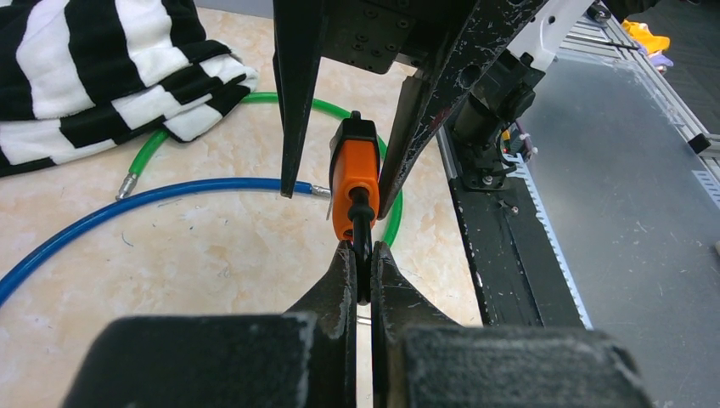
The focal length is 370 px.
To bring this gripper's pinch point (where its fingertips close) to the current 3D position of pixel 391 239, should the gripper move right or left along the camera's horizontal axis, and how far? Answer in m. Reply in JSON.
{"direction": "right", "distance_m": 0.029}

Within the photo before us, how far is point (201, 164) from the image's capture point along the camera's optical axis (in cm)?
41.9

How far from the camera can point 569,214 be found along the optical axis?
50.6 centimetres

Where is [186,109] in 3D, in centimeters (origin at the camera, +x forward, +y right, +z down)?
(42.1, -20.7, -10.9)

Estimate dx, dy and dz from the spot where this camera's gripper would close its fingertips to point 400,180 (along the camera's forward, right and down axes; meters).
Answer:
(0.021, 0.016, -0.030)

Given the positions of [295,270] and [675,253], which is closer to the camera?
[295,270]

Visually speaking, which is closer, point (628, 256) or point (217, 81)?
point (217, 81)

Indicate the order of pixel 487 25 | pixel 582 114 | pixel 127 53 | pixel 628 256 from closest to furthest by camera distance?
pixel 487 25
pixel 127 53
pixel 628 256
pixel 582 114

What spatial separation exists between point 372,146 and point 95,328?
0.300m

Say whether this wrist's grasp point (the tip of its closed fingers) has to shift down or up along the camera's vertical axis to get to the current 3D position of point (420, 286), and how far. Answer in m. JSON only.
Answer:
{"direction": "down", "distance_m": 0.069}

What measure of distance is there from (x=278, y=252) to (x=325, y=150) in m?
0.155

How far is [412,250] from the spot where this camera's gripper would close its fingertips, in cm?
27.9

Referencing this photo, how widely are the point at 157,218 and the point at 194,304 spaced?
10.1 cm

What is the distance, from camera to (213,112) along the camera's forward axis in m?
0.442

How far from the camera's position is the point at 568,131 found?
0.617 m

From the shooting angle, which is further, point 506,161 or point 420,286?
point 506,161

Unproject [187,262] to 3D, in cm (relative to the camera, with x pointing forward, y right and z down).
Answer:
(35.4, -17.3, 5.6)

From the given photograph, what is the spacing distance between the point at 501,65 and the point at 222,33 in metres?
0.410

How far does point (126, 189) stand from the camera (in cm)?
37.5

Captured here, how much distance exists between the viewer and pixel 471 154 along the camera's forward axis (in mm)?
514

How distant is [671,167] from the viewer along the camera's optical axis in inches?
24.74

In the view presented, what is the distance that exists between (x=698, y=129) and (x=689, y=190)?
201 mm

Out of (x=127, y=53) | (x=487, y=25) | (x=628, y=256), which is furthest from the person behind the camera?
(x=628, y=256)

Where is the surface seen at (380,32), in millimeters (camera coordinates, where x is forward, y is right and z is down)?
(165, 7, -77)

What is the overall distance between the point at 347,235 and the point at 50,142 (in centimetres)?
38.6

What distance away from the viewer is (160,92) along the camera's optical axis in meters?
0.414

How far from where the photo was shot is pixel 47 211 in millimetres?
349
